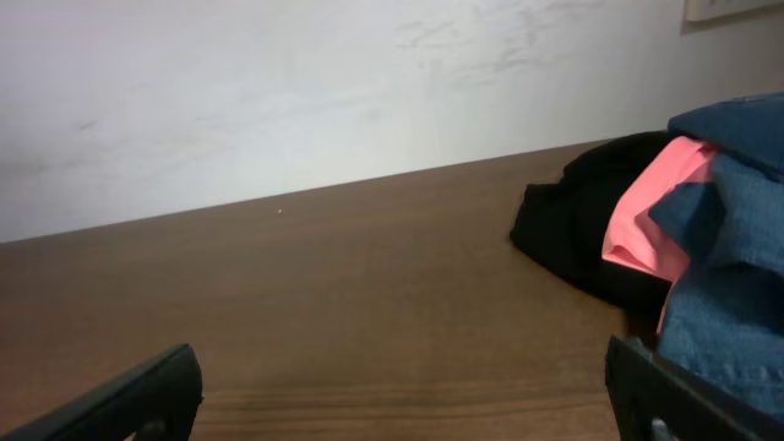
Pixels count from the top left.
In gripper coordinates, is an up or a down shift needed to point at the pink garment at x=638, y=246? For pointing at the pink garment at x=638, y=246, the required vertical shift in the tool frame is down.
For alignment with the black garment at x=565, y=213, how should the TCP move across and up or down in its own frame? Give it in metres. Go 0.165 m to the right and 0.079 m down.
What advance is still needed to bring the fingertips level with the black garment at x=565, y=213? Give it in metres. Roughly 0.272 m.
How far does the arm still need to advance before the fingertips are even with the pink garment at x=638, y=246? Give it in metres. Still 0.189 m.
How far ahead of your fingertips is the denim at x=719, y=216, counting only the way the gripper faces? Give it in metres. About 0.165 m, forward only.
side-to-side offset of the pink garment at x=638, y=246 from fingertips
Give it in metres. 0.185 m to the right, roughly.
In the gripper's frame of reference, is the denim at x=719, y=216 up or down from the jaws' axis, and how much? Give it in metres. The up/down offset of the denim at x=719, y=216 from the tool axis, in the gripper frame, is 0.034 m down.
